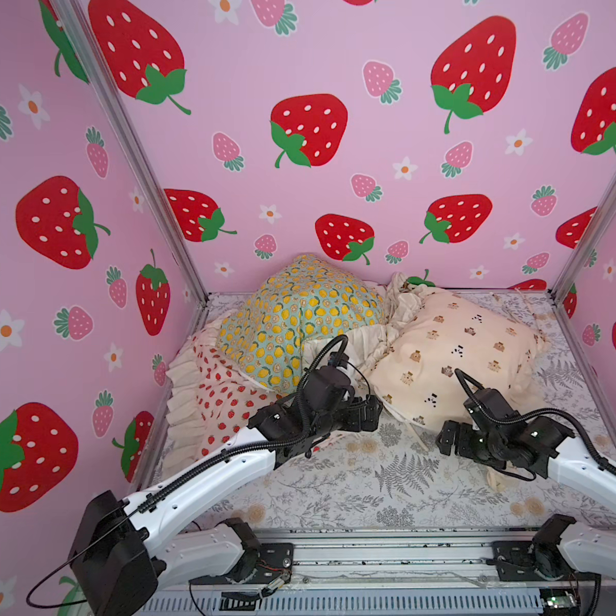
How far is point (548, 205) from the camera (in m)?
1.036
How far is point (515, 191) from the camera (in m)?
1.020
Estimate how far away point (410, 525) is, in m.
0.804
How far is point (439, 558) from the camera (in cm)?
77.2
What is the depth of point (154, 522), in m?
0.419
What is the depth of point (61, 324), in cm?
69.3
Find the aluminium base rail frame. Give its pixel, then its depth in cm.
(324, 571), 74.8 cm
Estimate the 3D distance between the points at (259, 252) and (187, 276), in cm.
24.1
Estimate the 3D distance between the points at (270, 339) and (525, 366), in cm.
65.9
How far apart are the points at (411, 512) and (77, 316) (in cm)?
79.5
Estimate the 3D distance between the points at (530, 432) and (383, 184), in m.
0.720
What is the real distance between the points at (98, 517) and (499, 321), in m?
0.959
